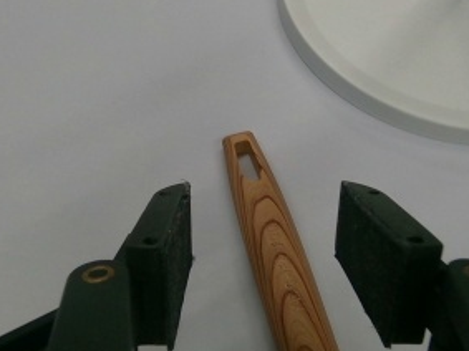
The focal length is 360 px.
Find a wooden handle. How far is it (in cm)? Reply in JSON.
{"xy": [300, 330], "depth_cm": 13.0}
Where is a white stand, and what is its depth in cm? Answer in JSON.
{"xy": [453, 62], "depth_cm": 19.6}
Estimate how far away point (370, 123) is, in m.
0.18
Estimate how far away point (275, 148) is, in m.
0.18
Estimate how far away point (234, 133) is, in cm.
18.4
